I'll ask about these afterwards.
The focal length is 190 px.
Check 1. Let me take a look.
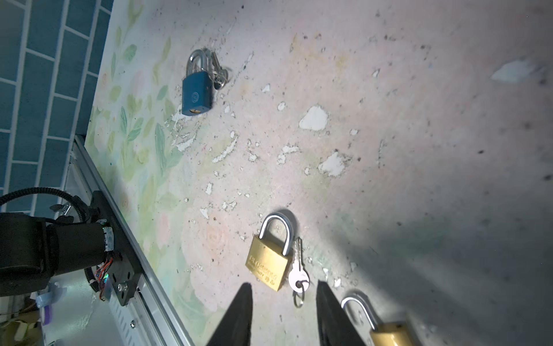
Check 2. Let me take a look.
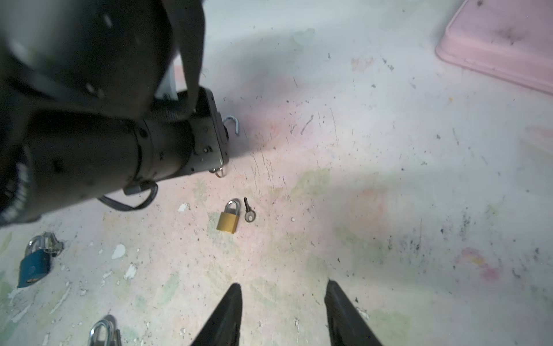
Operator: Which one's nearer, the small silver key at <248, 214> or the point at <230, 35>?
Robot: The small silver key at <248, 214>.
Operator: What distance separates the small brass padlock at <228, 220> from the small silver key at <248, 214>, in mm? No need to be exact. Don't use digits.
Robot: Twenty-three millimetres.
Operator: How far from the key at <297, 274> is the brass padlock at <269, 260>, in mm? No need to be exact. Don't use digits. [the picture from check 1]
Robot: Twenty-three millimetres.
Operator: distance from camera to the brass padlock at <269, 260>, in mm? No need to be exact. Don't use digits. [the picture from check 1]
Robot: One hundred fifty-one millimetres.
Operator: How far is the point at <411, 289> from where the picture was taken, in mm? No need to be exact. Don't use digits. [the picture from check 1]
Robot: One hundred eleven millimetres.
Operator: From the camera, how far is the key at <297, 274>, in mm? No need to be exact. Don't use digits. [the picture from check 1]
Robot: One hundred forty-seven millimetres.
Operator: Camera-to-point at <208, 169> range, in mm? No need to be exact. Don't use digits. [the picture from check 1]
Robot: Two hundred six millimetres.
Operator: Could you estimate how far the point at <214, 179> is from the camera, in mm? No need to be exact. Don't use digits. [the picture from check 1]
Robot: Two hundred millimetres.
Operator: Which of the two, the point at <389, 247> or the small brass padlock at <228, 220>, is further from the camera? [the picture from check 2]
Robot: The small brass padlock at <228, 220>.
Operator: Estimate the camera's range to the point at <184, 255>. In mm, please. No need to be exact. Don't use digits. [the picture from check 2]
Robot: Two hundred thirty millimetres.
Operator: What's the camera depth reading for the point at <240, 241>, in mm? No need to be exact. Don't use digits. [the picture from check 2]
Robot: Two hundred eighteen millimetres.
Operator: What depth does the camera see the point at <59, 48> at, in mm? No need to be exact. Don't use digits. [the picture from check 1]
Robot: Three hundred eighty-three millimetres.
